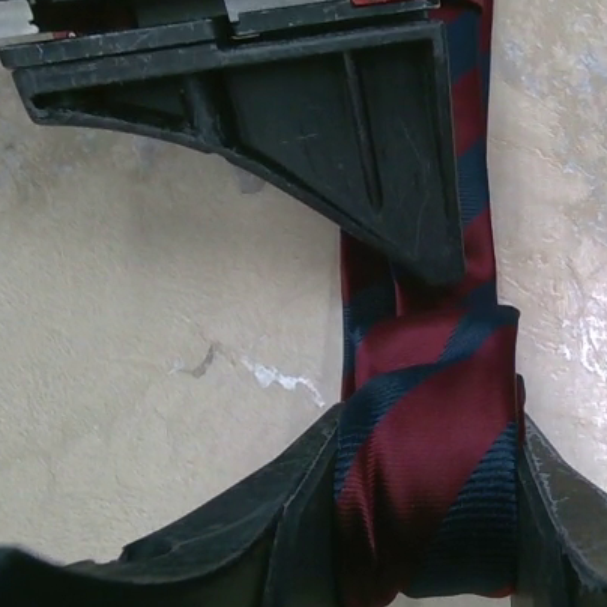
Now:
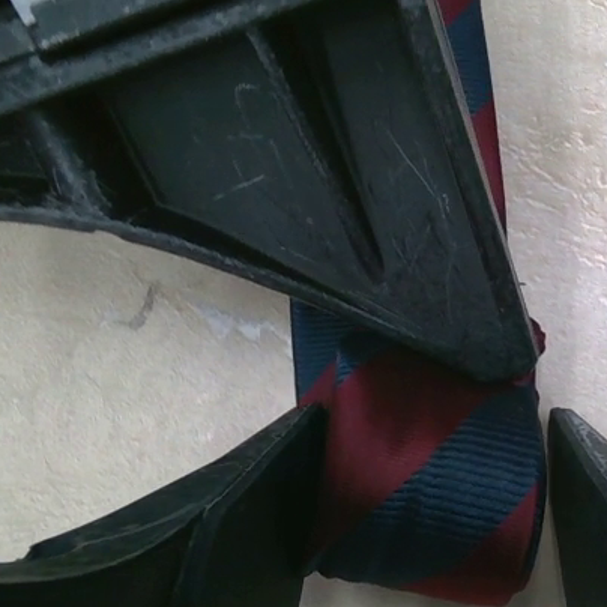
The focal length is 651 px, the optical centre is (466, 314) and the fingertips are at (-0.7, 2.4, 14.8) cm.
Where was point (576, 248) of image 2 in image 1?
[534, 337]
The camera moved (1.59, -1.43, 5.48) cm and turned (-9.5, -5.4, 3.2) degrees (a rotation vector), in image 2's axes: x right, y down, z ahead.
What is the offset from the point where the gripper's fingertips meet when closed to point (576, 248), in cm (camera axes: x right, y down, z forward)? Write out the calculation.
In image 1: (534, 337)
Lens distortion: small
Corrected for the turn = (534, 337) rotated by (9.5, 5.4, -3.2) degrees = (596, 222)
Shift in y = 222 - 248 = -26 px
Pixels from centre = 222 - 314 = -92 px
Depth = (focal length · move down - pixels from centre · move ahead) / shift = (651 · (-1.43) - (-92) · 5.48) / (-26) = (-930.93 - (-504.16)) / (-26) = -426.77 / (-26) = 16.4 cm
Right of the camera = (x - centre x) · depth / focal length = (576 - 466) · 16.4 / 651 = 2.8 cm
Down from the camera = (y - centre y) · depth / focal length = (248 - 314) · 16.4 / 651 = -1.7 cm
Offset = (right, down, depth) - fingertips = (2.8, -1.7, 16.4) - (-0.7, 2.4, 14.8) = (3.5, -4.1, 1.6) cm
Between the fingers? no
